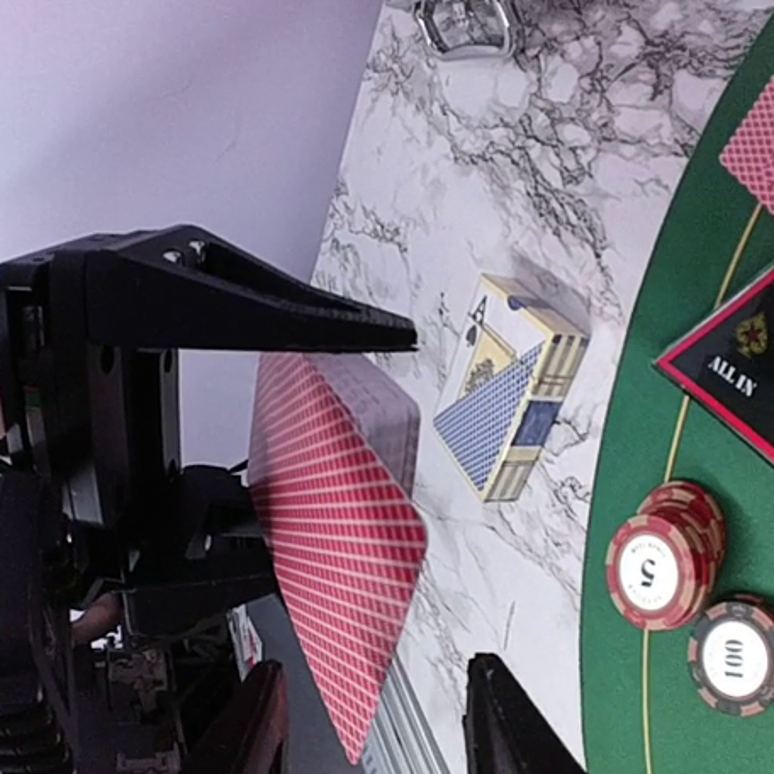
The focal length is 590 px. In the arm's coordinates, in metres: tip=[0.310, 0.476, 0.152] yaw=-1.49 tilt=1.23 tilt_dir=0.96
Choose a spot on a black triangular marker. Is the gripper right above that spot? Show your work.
Black triangular marker: pixel (742, 360)
Spot straight below the gripper: (377, 685)
Offset right in the picture ~ 0.002 m
Offset up in the picture ~ 0.070 m
Picture right, in the arm's axes = (cos(yaw), sin(yaw)) = (cos(-1.49), sin(-1.49)) = (0.081, -0.997)
Picture up, in the arm's axes = (-sin(yaw), cos(yaw)) = (0.997, 0.081)
Move = offset right * picture right + offset up * picture up = 0.002 * (0.081, -0.997) + 0.070 * (0.997, 0.081) = (0.070, 0.004) m
New position = tip + move = (0.310, 0.476) + (0.070, 0.004) = (0.380, 0.480) m
Distance to move = sqrt(0.070**2 + 0.004**2) = 0.070 m
Lined up (within 0.02 m)? 0.070 >= 0.02, so no
